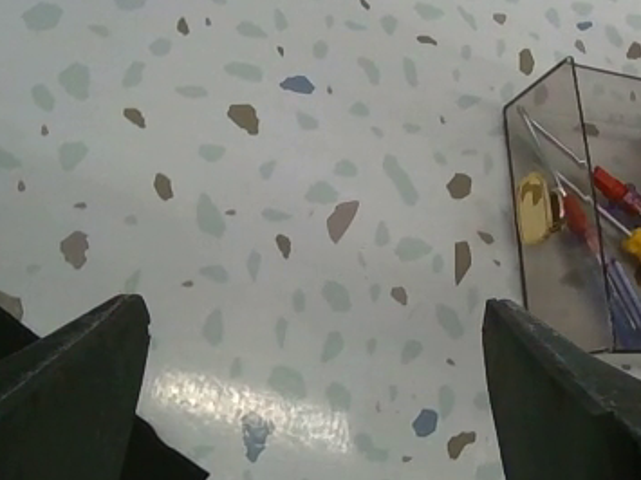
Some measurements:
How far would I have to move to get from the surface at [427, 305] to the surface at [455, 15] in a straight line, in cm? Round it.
around 19 centimetres
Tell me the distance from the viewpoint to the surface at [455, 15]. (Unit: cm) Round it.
around 44 centimetres
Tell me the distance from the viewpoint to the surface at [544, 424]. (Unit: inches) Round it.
around 4 inches
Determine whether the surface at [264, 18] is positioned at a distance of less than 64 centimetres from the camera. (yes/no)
yes
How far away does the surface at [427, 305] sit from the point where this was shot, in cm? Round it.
around 38 centimetres
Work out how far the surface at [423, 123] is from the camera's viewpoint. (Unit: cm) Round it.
around 41 centimetres
